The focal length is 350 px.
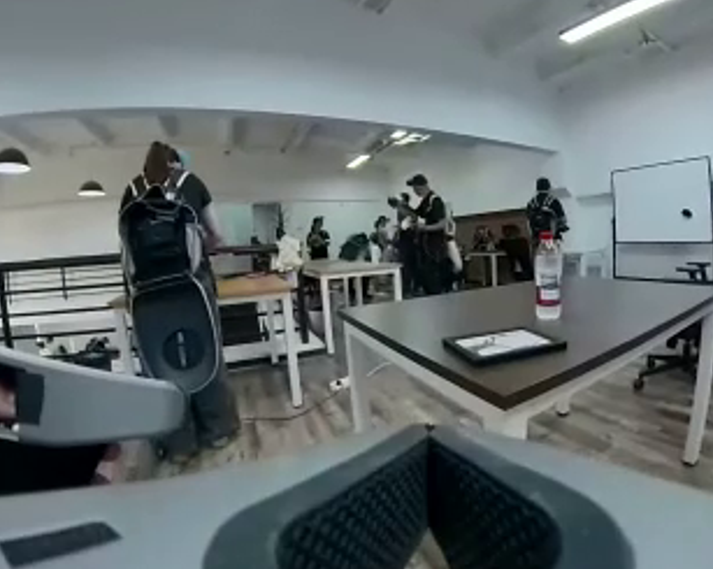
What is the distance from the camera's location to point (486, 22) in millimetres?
3118

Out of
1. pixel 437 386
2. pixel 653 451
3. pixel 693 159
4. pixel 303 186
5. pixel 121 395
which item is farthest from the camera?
pixel 303 186

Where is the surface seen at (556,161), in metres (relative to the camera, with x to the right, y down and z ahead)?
(2.714, -1.706, 4.136)

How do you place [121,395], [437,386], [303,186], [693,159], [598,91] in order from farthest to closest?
[303,186]
[598,91]
[693,159]
[437,386]
[121,395]

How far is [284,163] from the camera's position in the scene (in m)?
5.745

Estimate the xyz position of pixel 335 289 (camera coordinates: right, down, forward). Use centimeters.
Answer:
(-32.4, 7.2, 545.9)

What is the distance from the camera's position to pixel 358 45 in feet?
9.909

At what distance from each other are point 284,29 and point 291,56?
29.0 cm

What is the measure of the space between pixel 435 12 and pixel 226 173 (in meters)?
3.955

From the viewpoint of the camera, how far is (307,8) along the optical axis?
110.17 inches

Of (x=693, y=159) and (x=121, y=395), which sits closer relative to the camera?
(x=121, y=395)

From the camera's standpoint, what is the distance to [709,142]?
2.244 meters

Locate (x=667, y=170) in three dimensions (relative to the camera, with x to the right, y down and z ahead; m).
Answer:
(3.267, -1.195, 2.694)

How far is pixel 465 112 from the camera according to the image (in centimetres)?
349.5

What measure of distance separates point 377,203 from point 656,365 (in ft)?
15.904

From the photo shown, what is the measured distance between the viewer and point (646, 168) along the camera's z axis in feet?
9.571

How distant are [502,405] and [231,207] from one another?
579.8cm

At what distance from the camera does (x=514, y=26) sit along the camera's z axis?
3.093 m

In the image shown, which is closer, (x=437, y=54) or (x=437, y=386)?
(x=437, y=386)

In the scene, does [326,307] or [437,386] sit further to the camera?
[326,307]

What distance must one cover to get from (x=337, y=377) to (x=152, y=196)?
1.745 metres

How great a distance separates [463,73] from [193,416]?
4027 mm

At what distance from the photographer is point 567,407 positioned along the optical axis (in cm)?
163.4
